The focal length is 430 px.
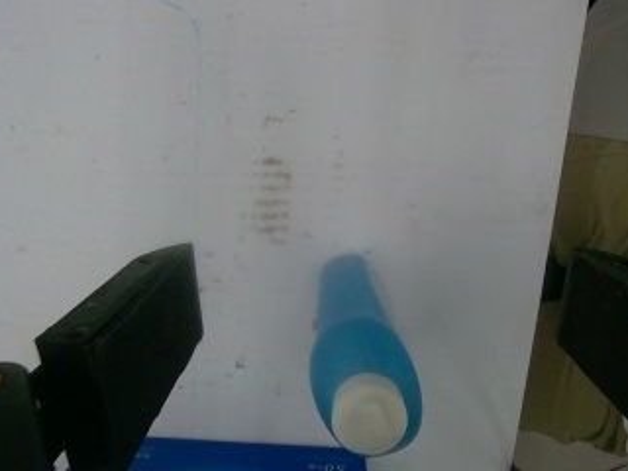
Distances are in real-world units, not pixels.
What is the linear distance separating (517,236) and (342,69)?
0.198 metres

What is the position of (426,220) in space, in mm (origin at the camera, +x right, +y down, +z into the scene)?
(94, -12, 350)

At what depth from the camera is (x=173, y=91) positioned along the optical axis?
344 mm

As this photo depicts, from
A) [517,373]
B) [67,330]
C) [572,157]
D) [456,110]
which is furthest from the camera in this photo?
[572,157]

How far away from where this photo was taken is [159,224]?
362mm

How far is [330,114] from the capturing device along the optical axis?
341mm

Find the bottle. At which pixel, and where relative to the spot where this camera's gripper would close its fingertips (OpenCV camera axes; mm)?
[366, 358], offset (8, 48, 81)

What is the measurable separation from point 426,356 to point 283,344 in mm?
126

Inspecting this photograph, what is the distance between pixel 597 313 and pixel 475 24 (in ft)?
1.023

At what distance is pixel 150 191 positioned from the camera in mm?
358

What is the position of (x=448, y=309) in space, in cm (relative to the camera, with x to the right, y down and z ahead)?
(11.6, 6.3, 36.1)

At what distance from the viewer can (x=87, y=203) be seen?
0.362 m

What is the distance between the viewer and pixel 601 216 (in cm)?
44.4

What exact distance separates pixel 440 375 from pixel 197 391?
0.217 metres

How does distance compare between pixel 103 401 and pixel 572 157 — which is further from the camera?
pixel 572 157

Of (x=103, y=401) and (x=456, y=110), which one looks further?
(x=456, y=110)

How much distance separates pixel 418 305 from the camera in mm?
362

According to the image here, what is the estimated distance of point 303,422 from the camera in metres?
0.384
